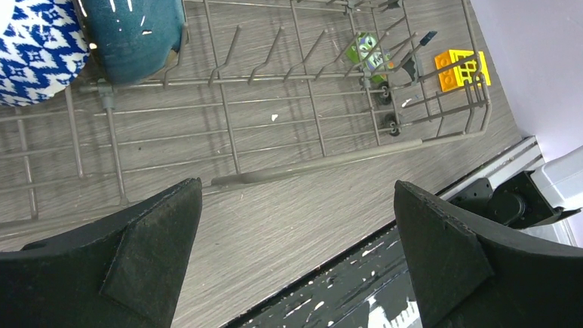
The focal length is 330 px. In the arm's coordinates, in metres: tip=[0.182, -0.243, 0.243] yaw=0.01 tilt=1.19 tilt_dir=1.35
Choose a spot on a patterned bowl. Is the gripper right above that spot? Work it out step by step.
Patterned bowl: at (35, 45)
Where the gripper would land: (194, 213)
Error right in the image: about -0.132 m
Error up in the image: about 0.098 m
Image right, in the arm's axes = (cos(yaw), sin(yaw)) = (cos(0.01), sin(0.01)) = (1.000, 0.010)
Image up, in the arm's axes = (-sin(yaw), cos(yaw)) = (-0.010, 1.000)
Move = error right * image right + error up * image up = -0.132 * (1.000, 0.010) + 0.098 * (-0.010, 1.000) = (-0.133, 0.097) m
Goal = tip + move = (0.182, -0.243) + (-0.133, 0.097) = (0.049, -0.146) m
Length of the move = sqrt((-0.133)^2 + 0.097^2) = 0.165 m
Lined up (within 0.02 m)? 0.165 >= 0.02, so no
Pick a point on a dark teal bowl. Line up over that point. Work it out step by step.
Dark teal bowl: at (130, 10)
Where the gripper would land: (194, 213)
Error right in the image: about -0.081 m
Error up in the image: about 0.128 m
Image right, in the arm's axes = (cos(yaw), sin(yaw)) = (cos(0.01), sin(0.01)) = (1.000, 0.010)
Image up, in the arm's axes = (-sin(yaw), cos(yaw)) = (-0.010, 1.000)
Move = error right * image right + error up * image up = -0.081 * (1.000, 0.010) + 0.128 * (-0.010, 1.000) = (-0.082, 0.127) m
Goal = tip + move = (0.182, -0.243) + (-0.082, 0.127) = (0.100, -0.116) m
Length of the move = sqrt((-0.082)^2 + 0.127^2) = 0.151 m
Already lined up (within 0.02 m)? 0.151 >= 0.02, so no
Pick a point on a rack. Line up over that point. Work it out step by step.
Rack: at (237, 77)
Where the gripper would land: (194, 213)
Error right in the image: about 0.035 m
Error up in the image: about 0.161 m
Image right, in the arm's axes = (cos(yaw), sin(yaw)) = (cos(0.01), sin(0.01)) = (1.000, 0.010)
Image up, in the arm's axes = (-sin(yaw), cos(yaw)) = (-0.010, 1.000)
Move = error right * image right + error up * image up = 0.035 * (1.000, 0.010) + 0.161 * (-0.010, 1.000) = (0.033, 0.161) m
Goal = tip + move = (0.182, -0.243) + (0.033, 0.161) = (0.215, -0.082) m
Length of the move = sqrt(0.033^2 + 0.161^2) = 0.164 m
Already lined up (within 0.02 m)? 0.164 >= 0.02, so no
